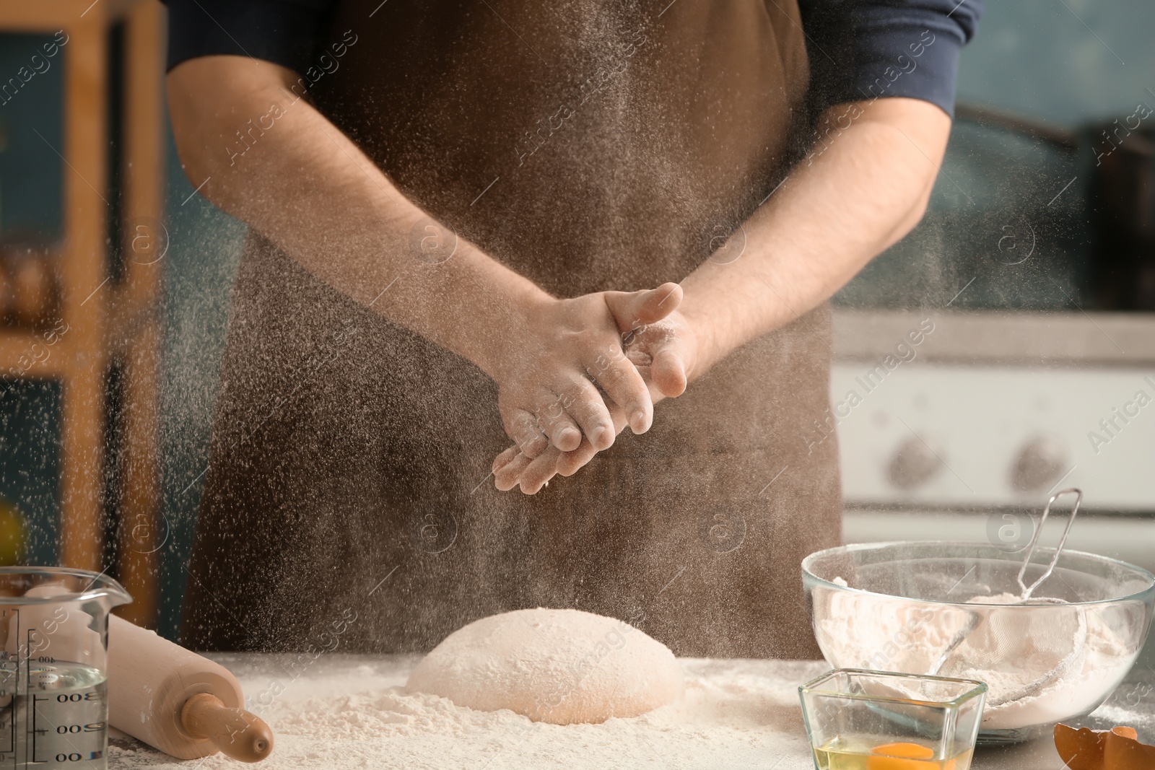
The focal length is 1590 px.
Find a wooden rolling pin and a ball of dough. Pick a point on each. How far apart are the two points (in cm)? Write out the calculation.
Wooden rolling pin: pixel (178, 698), depth ≈ 116.0 cm
Ball of dough: pixel (552, 667), depth ≈ 125.8 cm
Gap in the image plane ≈ 27.1 cm
Depth gap = 125.8 − 116.0 = 9.8 cm
Straight-line distance = √(gap in the image plane² + depth gap²) = √(27.1² + 9.8²) = 28.8 cm
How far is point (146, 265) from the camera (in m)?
1.599
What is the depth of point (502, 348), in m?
1.463
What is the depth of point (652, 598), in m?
1.531
